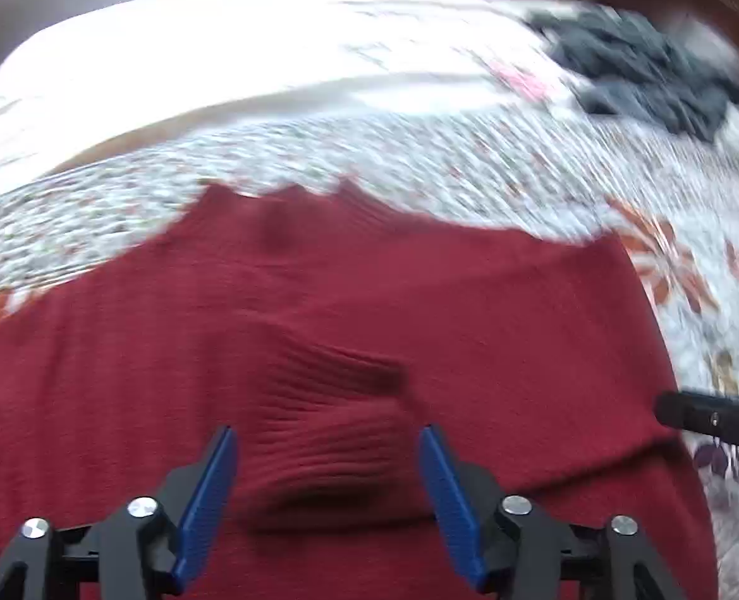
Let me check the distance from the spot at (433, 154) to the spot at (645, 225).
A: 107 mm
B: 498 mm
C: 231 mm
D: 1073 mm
C: 231 mm
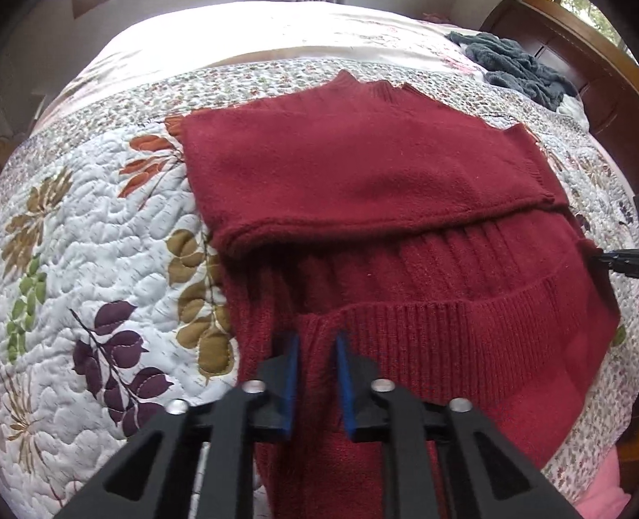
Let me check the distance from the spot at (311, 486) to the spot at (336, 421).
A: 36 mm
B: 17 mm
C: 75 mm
A: 36 mm
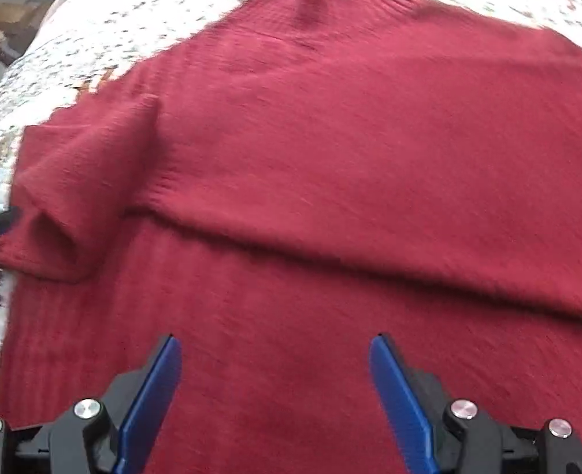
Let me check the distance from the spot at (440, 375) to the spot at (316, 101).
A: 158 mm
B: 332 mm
A: 158 mm
